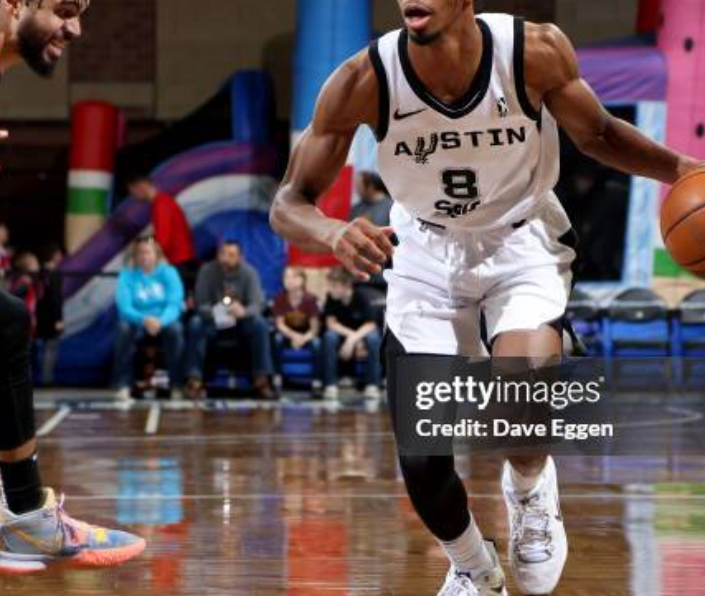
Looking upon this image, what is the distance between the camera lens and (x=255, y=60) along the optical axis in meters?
16.7

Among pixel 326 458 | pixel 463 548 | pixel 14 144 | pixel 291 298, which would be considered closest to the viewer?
pixel 463 548

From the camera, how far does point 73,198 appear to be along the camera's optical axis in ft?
50.0

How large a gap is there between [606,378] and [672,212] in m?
8.82

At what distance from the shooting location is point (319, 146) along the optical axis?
4.26m

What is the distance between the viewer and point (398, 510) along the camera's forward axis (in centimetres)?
678

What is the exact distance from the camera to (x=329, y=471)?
8206 millimetres

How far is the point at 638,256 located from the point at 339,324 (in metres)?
2.74

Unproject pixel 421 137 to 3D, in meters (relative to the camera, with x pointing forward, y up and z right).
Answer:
(4.31, 0.41, 0.18)

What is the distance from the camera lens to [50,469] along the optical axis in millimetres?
8301

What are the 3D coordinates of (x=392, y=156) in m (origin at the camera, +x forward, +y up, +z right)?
(4.36, 0.37, 0.10)

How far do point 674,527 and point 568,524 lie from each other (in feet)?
1.27

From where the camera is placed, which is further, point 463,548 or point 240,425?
point 240,425

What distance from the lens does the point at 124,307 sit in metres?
12.6

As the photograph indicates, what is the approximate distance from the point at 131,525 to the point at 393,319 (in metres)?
2.31

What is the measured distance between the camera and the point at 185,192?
47.5 ft

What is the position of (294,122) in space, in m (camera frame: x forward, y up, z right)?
(14.18, 1.47, -0.48)

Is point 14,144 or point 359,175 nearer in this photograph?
point 359,175

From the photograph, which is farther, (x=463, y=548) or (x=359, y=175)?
(x=359, y=175)

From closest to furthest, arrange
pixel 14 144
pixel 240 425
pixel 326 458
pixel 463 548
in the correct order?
pixel 463 548, pixel 326 458, pixel 240 425, pixel 14 144

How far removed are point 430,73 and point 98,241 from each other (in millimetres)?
10357

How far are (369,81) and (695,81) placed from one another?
394 inches

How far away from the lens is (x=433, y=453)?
4.27 meters
